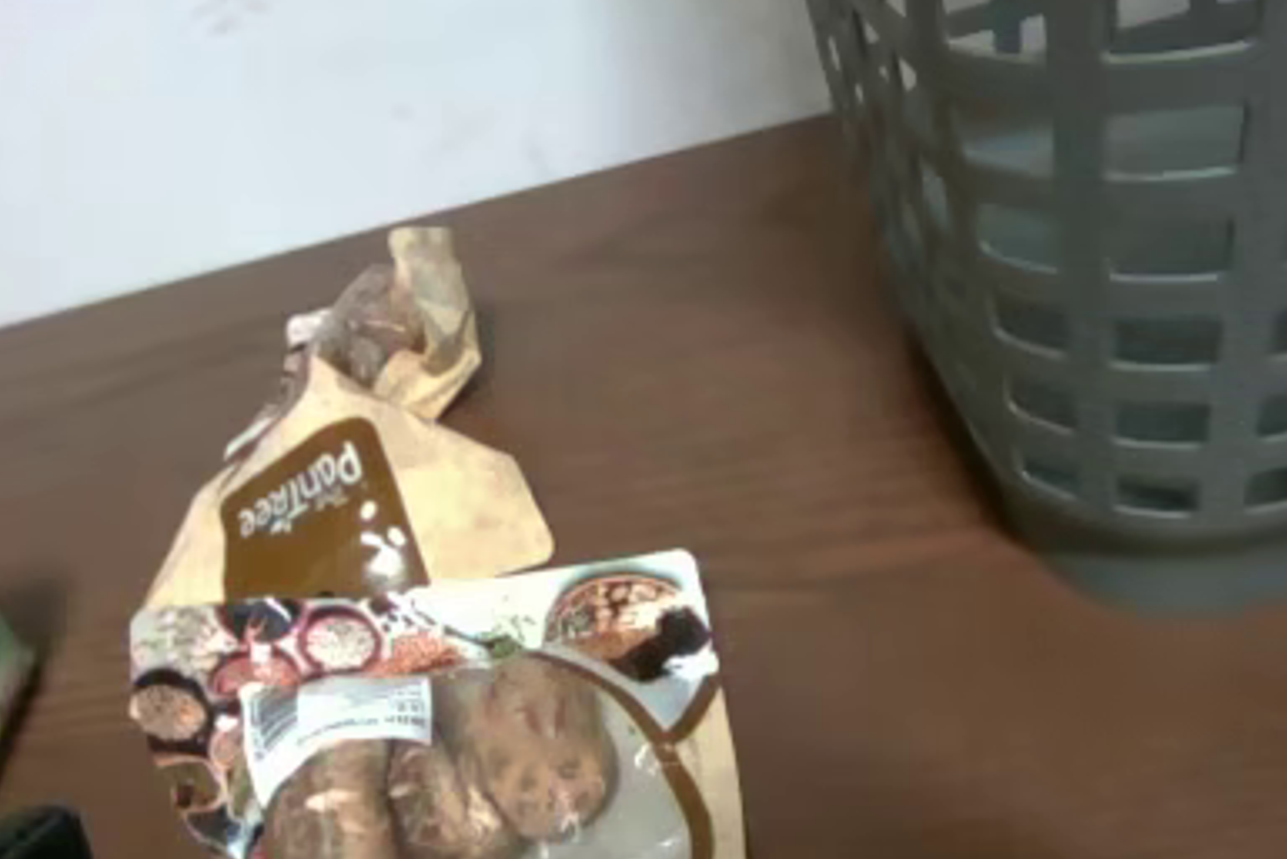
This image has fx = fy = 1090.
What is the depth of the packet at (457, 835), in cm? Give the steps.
Real span ≈ 12.8 cm
Endpoints: (219, 852), (739, 816)
Apparent span = √((739 − 219)² + (852 − 816)²) = 521 px
Depth = focal length × real span / apparent span = 1090 × 12.8 / 521 = 26.8 cm
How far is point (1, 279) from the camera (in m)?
0.651
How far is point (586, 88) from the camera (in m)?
0.588
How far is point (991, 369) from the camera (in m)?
0.250
